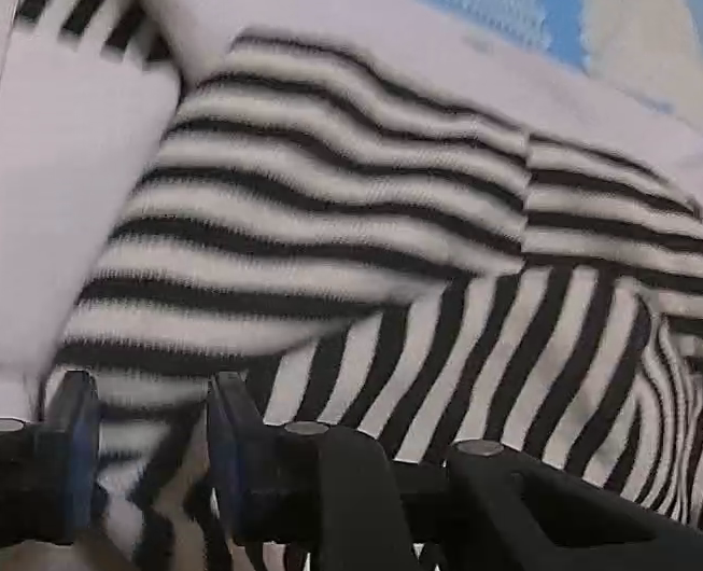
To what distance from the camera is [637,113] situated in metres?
0.35

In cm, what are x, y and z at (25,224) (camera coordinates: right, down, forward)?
(-8.4, -1.5, 19.6)

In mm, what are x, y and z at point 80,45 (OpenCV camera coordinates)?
(-76, -68, 213)

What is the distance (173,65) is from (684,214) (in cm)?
20.0

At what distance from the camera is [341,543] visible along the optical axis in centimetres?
7.9

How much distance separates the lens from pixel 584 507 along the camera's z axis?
0.09 metres

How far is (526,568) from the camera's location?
7.4 cm

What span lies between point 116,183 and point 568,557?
0.17 m

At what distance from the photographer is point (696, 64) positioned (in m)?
0.45

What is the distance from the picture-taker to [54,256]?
0.20m

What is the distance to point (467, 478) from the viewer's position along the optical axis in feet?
0.31

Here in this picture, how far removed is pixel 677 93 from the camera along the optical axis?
0.42 m

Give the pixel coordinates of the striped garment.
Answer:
[393, 232]
